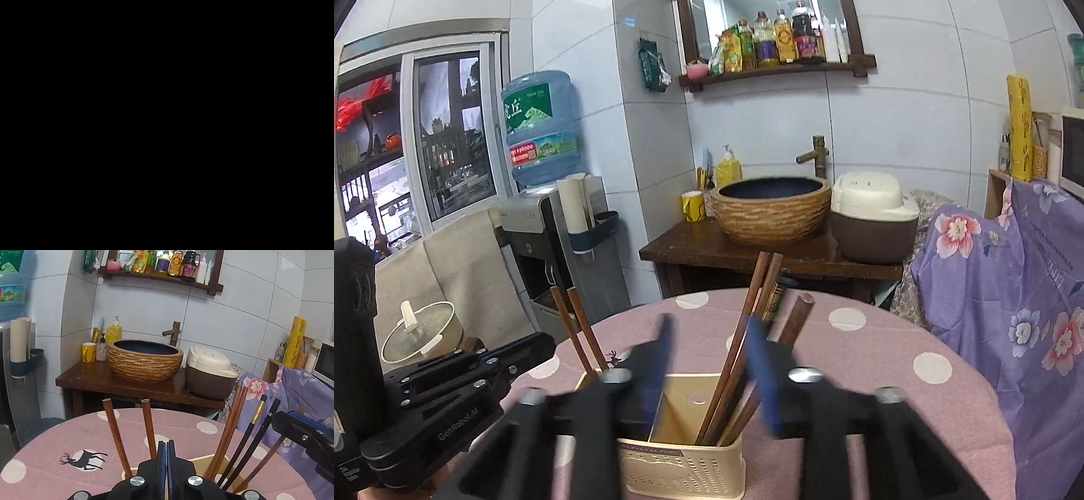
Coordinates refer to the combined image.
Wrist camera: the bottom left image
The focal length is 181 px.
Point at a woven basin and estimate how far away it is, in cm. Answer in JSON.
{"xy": [145, 360], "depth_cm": 72.9}
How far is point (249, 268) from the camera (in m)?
0.882
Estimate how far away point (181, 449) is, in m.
0.462
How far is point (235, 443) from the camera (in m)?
0.518
